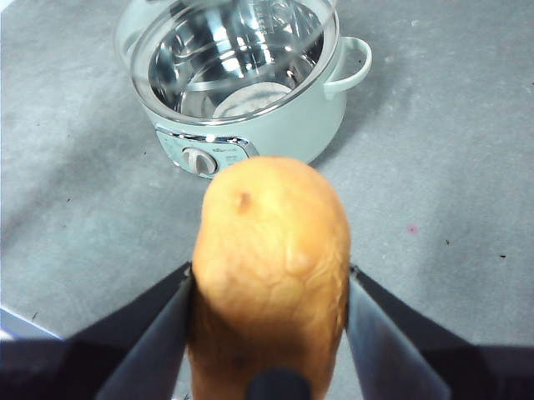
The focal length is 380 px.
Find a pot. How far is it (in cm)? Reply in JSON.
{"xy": [251, 117], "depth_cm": 35.7}
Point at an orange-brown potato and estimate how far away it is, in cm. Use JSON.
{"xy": [269, 266], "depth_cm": 9.8}
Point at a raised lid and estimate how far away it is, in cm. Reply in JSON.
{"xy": [242, 33], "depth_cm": 48.1}
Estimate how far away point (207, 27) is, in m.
0.466
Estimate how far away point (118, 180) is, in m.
0.521
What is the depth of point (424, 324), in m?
0.091
